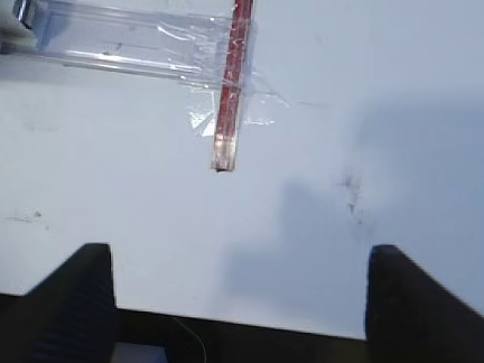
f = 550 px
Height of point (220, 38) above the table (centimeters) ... 0.0
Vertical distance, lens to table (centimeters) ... 29.2
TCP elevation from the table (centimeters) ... 16.8
